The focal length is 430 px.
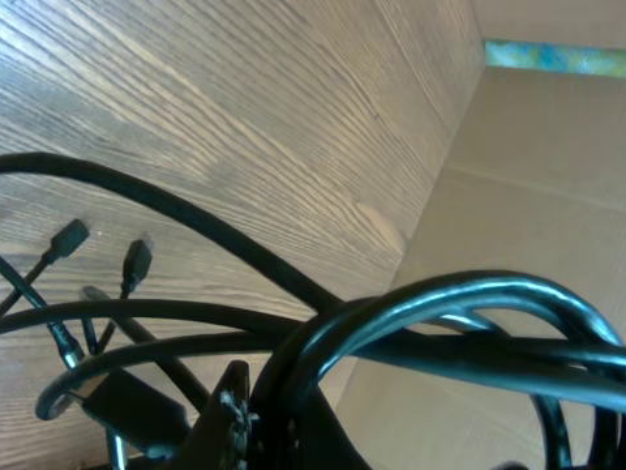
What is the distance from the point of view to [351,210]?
625mm

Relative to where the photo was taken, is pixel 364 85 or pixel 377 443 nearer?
pixel 364 85

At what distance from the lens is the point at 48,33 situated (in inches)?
9.84

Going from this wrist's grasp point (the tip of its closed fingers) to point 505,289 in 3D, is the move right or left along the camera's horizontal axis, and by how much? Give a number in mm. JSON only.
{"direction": "right", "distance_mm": 48}

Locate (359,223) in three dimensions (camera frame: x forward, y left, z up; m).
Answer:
(0.657, -0.069, 0.017)

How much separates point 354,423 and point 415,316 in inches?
31.72

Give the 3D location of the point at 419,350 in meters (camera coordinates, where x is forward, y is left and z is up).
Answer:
(0.089, -0.022, -0.024)

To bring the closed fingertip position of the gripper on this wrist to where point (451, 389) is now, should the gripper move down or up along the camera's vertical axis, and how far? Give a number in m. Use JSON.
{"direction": "down", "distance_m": 0.232}

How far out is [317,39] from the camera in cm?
44.7

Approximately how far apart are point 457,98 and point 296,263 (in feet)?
1.527

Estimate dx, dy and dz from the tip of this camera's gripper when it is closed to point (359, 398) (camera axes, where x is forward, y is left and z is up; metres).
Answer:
(0.726, -0.096, -0.280)

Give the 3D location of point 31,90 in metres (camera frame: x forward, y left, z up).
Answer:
(0.253, 0.178, 0.091)

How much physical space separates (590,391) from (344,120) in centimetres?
48.3

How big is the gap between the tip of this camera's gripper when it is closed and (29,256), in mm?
270

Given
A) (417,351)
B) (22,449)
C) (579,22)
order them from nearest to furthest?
(417,351) < (22,449) < (579,22)

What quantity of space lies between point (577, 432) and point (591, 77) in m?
0.579

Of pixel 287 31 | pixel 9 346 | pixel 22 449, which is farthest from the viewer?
pixel 287 31

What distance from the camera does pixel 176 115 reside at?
34.1 cm

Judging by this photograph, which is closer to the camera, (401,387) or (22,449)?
(22,449)

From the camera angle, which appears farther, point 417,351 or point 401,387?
point 401,387

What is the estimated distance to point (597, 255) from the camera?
0.695 metres

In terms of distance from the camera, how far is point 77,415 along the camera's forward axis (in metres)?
0.359

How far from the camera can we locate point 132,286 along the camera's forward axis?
0.354 metres

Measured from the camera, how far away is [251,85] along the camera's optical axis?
39.5 cm

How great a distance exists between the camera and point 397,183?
71.3 centimetres

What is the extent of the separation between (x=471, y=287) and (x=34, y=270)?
308mm

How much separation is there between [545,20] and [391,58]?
1.005 feet
